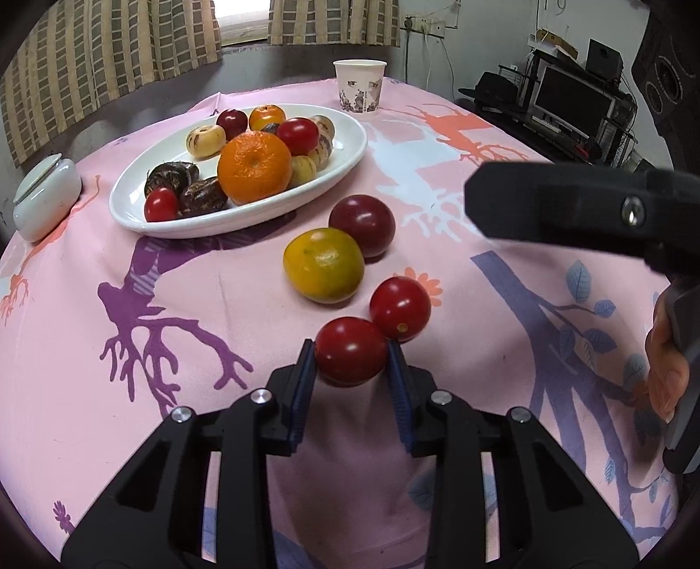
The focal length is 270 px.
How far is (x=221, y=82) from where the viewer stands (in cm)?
66.8

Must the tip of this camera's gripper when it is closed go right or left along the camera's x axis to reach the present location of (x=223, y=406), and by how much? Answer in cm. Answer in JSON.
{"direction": "left", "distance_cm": 5.7}

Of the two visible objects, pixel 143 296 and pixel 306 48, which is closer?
pixel 143 296

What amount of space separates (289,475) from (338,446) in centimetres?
2.5

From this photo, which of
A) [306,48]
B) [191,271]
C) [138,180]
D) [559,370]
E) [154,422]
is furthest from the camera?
[306,48]

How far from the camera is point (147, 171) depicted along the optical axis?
0.216 metres

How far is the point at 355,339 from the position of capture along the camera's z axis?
0.105 meters

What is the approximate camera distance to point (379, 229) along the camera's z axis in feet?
0.479

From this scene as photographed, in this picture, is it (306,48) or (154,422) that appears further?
(306,48)

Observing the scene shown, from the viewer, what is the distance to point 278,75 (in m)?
0.739

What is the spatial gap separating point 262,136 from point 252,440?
0.496ft

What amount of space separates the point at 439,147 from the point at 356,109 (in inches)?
5.33

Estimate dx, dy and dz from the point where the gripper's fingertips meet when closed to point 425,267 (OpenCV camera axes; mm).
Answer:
(48, -41, 33)

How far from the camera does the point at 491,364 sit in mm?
123

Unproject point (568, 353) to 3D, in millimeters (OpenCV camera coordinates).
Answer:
(139, 48, 124)

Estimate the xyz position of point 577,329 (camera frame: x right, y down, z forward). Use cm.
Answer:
(15.7, 3.6, 13.3)

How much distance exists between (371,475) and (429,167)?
0.823ft

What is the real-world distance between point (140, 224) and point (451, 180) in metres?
0.254

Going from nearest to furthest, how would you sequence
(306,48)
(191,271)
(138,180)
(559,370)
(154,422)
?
(154,422) < (559,370) < (191,271) < (138,180) < (306,48)

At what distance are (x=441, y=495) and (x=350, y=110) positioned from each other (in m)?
0.398

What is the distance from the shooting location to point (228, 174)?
0.132m

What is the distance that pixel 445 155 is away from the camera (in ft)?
0.834

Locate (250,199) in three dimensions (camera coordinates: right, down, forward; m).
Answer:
(-0.057, -0.045, 0.143)

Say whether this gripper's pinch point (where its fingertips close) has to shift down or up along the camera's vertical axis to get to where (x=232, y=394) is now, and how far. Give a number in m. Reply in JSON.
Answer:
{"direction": "down", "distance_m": 0.019}

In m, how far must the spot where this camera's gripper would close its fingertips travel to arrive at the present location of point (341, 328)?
0.026

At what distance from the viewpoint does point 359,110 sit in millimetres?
320

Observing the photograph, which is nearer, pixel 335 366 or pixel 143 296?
pixel 335 366
